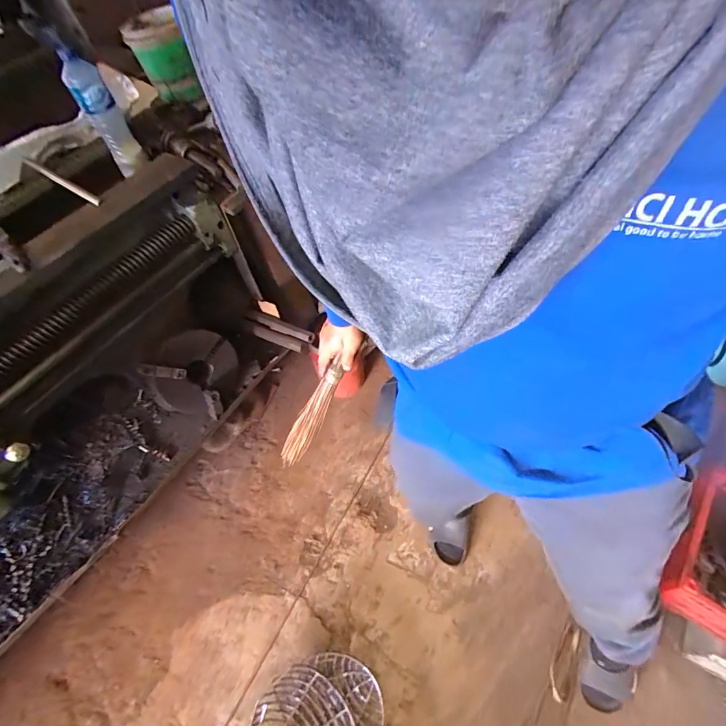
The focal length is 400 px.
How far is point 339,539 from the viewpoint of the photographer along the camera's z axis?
119.0 cm

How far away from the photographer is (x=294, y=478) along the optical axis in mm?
1294

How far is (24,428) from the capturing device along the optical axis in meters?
0.906

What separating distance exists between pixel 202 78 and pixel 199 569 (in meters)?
1.314

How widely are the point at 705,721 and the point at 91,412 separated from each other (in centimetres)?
168.4

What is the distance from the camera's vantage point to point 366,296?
0.213 m

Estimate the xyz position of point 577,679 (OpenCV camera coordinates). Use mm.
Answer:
(505, 745, 945)

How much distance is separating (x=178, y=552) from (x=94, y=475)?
1.133 ft

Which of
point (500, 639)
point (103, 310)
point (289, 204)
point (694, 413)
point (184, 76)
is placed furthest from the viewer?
point (184, 76)

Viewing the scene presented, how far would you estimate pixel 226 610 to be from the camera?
1112 mm

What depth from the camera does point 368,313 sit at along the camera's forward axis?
0.701ft

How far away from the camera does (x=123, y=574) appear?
3.806ft

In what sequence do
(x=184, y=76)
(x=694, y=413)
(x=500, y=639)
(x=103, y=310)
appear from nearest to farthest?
(x=694, y=413) < (x=103, y=310) < (x=500, y=639) < (x=184, y=76)

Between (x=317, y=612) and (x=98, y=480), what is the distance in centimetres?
69.6

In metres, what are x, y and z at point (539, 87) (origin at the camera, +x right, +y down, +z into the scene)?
(0.051, -0.080, 0.116)

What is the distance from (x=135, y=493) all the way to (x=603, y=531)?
3.588ft

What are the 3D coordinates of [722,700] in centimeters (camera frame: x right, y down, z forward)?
(80.1, 75.2, 89.5)

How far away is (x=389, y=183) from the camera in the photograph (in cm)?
14.7

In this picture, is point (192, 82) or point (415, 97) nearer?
point (415, 97)

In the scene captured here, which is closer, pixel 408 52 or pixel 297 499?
pixel 408 52

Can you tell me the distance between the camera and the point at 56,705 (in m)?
1.015

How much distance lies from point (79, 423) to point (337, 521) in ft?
2.573

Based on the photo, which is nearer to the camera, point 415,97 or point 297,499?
point 415,97
